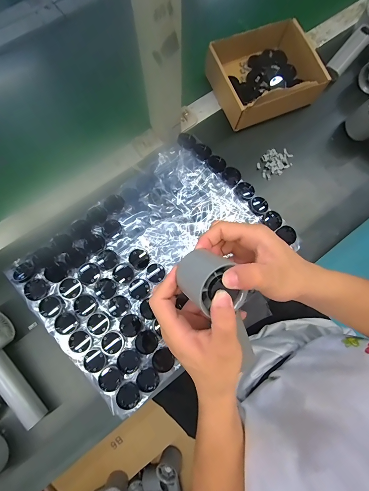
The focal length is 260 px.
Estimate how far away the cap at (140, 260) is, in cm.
38.9
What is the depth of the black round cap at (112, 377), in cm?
34.8
